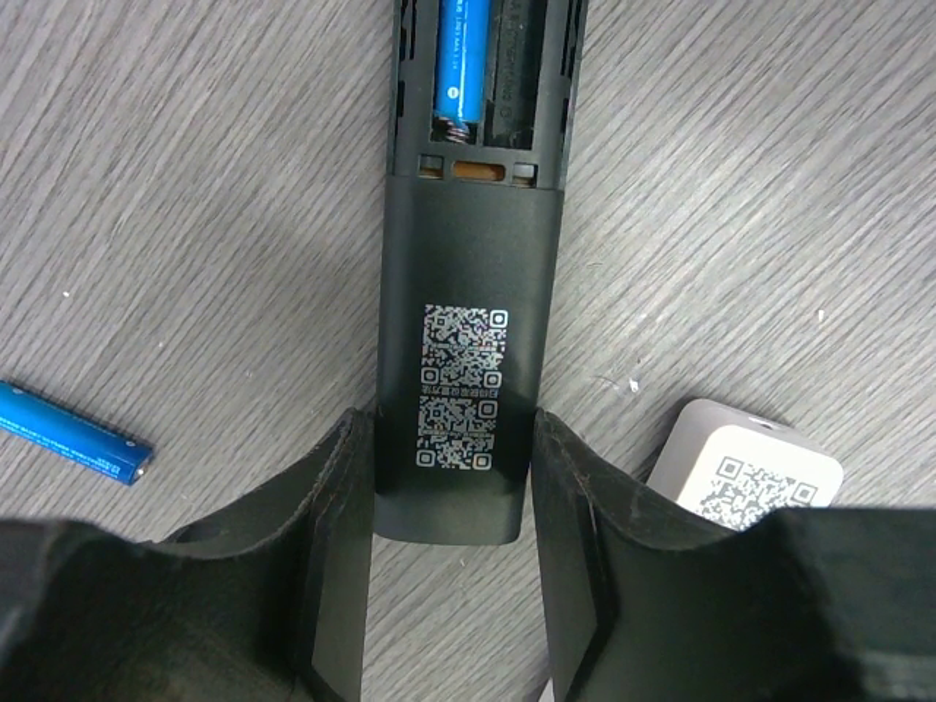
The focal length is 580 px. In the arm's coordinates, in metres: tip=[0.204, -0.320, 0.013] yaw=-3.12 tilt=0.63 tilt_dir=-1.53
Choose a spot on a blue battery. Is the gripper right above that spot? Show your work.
Blue battery: at (27, 416)
Going straight down, the gripper lands at: (456, 424)
Error right in the image: about -0.107 m
Error up in the image: about 0.004 m
Image right, in the arm's axes = (cos(yaw), sin(yaw)) = (cos(-3.12), sin(-3.12)) = (-1.000, -0.022)
Image up, in the arm's axes = (-sin(yaw), cos(yaw)) = (0.022, -1.000)
Move = error right * image right + error up * image up = -0.107 * (-1.000, -0.022) + 0.004 * (0.022, -1.000) = (0.107, -0.002) m
Target = tip + move = (0.204, -0.320) + (0.107, -0.002) = (0.311, -0.322) m
Length of the move = sqrt(0.107^2 + (-0.002)^2) = 0.107 m
Lined up (within 0.02 m)? 0.107 >= 0.02, so no
